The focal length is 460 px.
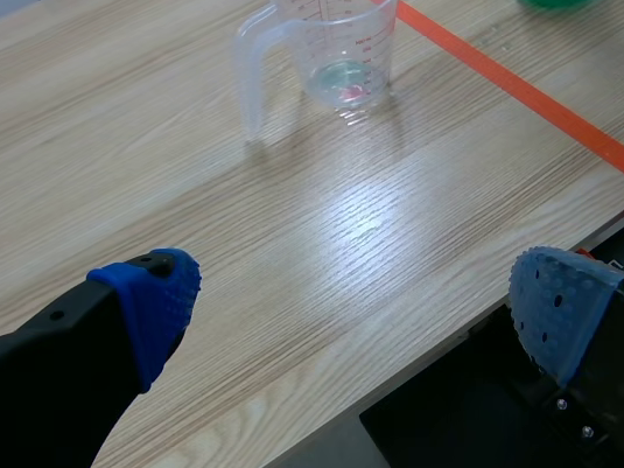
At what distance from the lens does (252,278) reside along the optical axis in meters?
0.305

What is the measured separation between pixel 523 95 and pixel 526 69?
0.100 ft

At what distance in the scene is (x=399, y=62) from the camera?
400mm

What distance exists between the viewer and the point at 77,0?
1.787ft

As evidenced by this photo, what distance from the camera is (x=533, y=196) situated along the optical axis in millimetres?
307

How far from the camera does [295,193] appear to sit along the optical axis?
0.338 meters

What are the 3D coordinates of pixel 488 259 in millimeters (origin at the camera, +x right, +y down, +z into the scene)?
(111, 16, 287)

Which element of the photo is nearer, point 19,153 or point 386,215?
point 386,215

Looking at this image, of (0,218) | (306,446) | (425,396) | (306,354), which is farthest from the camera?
(425,396)

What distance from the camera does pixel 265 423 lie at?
253mm

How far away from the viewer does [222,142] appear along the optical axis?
14.90 inches

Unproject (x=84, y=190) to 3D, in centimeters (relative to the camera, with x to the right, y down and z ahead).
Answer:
(-18.4, -3.5, 37.3)

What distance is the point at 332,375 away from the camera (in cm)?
26.2

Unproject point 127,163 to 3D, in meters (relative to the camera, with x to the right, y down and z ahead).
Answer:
(-0.152, -0.058, 0.382)

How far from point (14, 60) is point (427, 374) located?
551 millimetres

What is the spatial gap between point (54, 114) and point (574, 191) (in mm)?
444

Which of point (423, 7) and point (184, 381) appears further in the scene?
point (423, 7)

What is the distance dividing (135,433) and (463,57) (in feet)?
1.229

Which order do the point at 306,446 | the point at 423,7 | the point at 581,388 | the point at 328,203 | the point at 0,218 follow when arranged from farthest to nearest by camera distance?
the point at 423,7
the point at 0,218
the point at 328,203
the point at 306,446
the point at 581,388

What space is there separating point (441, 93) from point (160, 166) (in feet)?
0.769

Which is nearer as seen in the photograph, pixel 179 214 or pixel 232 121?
pixel 179 214

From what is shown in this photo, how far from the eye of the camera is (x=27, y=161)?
0.403 m

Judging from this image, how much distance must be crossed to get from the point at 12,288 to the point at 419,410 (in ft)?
1.246
